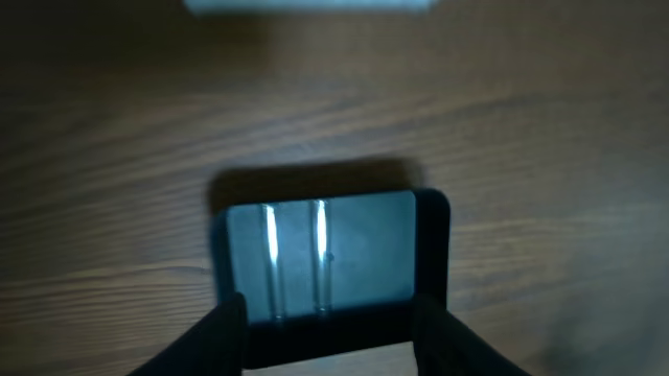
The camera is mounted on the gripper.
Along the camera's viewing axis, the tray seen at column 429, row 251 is 29.6 cm out.
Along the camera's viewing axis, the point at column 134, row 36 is 23.8 cm out.
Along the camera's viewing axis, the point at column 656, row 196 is 36.7 cm out.
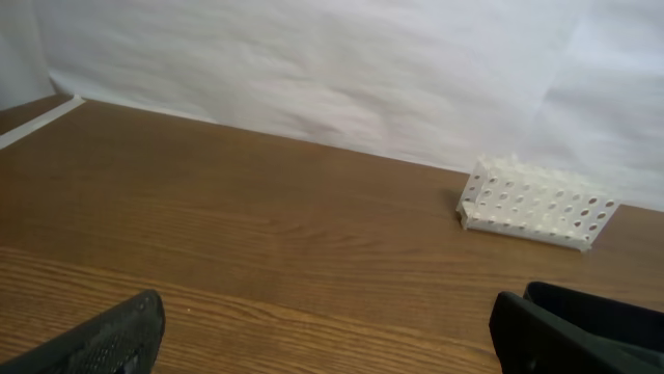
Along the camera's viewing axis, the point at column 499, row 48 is 53.0 cm out.
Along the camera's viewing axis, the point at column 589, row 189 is 44.0 cm out.
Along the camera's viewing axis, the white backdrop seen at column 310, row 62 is 56.4 cm out.
